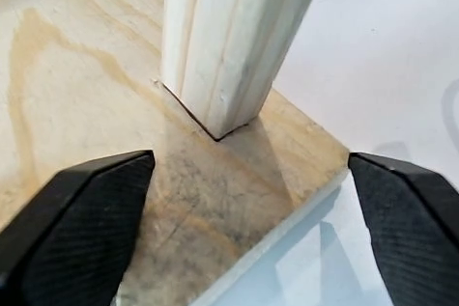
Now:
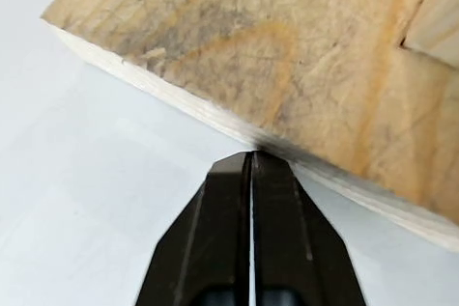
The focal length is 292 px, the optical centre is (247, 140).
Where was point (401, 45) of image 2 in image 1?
moved
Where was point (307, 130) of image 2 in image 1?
moved
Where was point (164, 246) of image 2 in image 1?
on the gripper
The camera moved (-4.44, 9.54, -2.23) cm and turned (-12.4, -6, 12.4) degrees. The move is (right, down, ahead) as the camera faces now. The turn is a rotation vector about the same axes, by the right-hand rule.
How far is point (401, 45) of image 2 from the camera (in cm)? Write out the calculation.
Same point in image 1: it moved, so can't triangulate
Depth ≈ 7.6 cm
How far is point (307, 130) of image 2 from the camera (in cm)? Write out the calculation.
Same point in image 1: it moved, so can't triangulate
Depth ≈ 7.4 cm
